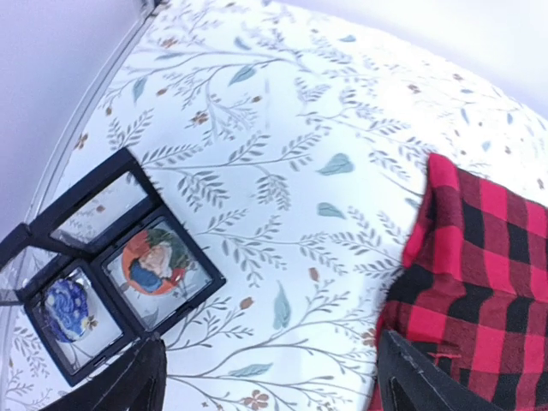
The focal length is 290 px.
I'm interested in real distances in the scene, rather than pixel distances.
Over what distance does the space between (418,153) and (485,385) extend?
223mm

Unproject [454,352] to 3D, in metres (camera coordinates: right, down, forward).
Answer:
(0.144, 0.119, 0.178)

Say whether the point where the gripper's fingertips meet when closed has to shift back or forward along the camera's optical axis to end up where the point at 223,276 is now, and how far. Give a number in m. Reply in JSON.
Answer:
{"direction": "forward", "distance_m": 0.089}

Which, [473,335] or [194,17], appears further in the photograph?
[194,17]

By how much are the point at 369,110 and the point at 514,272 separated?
0.22 meters

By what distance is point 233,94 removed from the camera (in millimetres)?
239

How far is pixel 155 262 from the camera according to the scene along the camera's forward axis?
171 millimetres

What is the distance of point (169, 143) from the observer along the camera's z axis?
216mm

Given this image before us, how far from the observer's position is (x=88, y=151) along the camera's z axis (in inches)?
8.11

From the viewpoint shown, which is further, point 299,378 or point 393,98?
point 393,98

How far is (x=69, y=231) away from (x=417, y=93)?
0.35 m

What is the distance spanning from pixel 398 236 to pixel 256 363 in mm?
141

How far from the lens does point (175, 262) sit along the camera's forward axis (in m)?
0.17

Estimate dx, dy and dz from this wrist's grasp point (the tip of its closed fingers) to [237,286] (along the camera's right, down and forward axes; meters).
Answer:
(-0.023, 0.004, 0.093)

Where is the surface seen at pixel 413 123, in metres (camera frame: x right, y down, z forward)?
(0.137, -0.075, 0.254)

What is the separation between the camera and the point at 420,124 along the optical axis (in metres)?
0.26

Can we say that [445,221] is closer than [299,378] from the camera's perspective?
No

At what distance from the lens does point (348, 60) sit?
27.2cm

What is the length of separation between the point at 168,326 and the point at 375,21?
387 millimetres

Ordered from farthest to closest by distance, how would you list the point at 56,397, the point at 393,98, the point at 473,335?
the point at 393,98
the point at 473,335
the point at 56,397

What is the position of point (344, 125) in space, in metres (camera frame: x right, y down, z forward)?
(0.063, -0.066, 0.241)

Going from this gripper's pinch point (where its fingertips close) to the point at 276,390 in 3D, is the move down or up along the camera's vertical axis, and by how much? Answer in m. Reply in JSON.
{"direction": "down", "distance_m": 0.073}

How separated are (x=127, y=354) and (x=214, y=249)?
12.3 cm

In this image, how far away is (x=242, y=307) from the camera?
0.600ft

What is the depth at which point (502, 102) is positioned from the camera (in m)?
0.30

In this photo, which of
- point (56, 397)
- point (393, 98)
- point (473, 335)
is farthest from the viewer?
point (393, 98)

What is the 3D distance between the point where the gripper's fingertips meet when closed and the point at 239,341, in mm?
93
